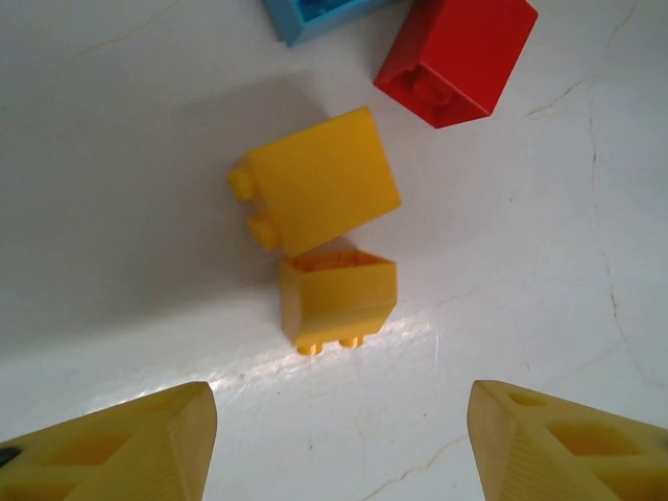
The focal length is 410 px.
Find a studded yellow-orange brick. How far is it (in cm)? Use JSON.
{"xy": [318, 182], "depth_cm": 11.6}
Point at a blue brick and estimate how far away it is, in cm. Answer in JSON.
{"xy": [300, 20], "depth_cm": 11.5}
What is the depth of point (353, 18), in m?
0.139
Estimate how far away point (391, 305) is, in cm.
13.0
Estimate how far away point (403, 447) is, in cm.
17.7
